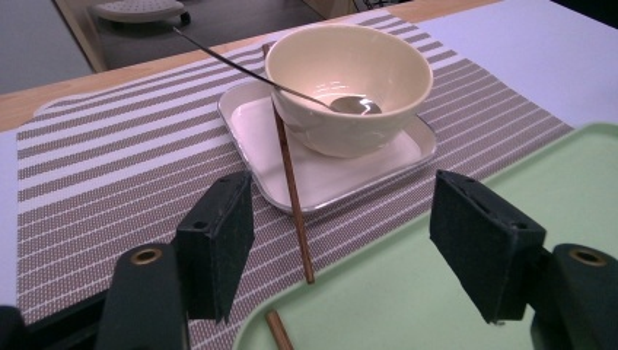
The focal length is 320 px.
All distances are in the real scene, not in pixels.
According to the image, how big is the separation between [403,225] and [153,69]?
319 mm

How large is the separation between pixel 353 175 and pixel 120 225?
168 mm

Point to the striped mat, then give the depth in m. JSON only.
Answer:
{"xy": [110, 175], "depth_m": 0.238}

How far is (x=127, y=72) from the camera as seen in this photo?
14.04 inches

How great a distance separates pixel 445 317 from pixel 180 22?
1766 mm

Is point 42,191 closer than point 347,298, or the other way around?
point 347,298

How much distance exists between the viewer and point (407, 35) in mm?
398

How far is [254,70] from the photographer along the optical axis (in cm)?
33.4

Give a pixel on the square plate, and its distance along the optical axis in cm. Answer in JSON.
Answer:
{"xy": [343, 171], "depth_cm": 24.6}

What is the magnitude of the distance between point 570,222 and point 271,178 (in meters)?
0.219

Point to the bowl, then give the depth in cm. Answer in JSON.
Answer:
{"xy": [350, 76], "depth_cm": 27.8}

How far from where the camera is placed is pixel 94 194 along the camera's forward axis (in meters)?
0.227

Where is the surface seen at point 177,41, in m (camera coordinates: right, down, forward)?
(-0.606, -0.614, 1.451)

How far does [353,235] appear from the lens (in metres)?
0.214

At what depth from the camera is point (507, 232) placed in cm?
6.8

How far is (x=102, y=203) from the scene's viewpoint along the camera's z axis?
222 millimetres

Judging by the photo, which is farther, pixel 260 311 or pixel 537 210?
pixel 537 210

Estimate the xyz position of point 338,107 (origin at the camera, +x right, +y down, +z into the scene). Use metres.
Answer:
(0.026, -0.056, 0.265)

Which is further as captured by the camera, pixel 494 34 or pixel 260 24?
pixel 260 24

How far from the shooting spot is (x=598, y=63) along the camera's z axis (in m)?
0.374
